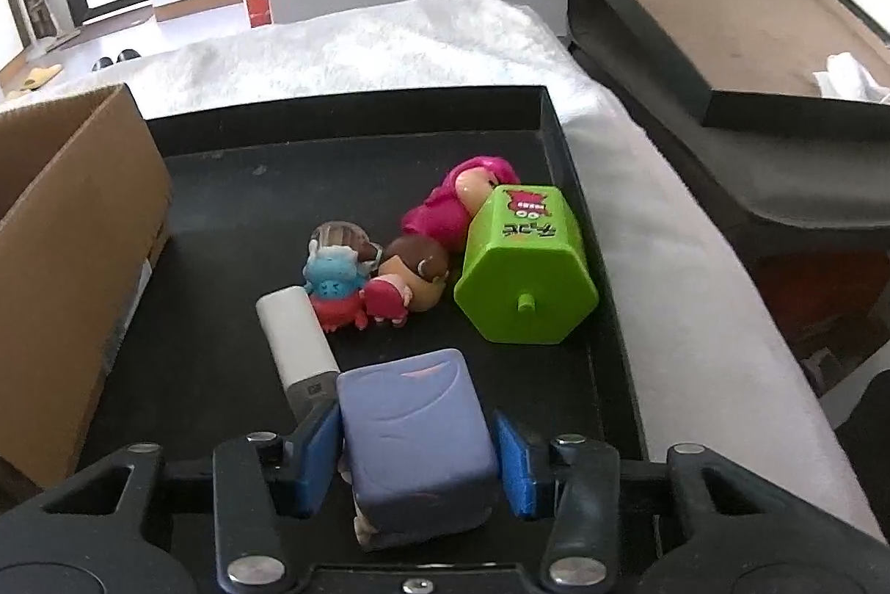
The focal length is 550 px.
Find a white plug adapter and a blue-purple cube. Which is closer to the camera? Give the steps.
White plug adapter: pixel (298, 337), depth ≈ 18.2 cm
Blue-purple cube: pixel (414, 444), depth ≈ 11.9 cm
Compare the depths: 11.9 < 18.2
Answer: blue-purple cube
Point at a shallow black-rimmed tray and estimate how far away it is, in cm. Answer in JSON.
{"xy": [734, 17], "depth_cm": 45.3}
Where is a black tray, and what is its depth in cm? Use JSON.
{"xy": [345, 121], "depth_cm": 33.5}
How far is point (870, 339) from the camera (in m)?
0.41
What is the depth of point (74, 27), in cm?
235.4
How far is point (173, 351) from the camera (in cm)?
22.6
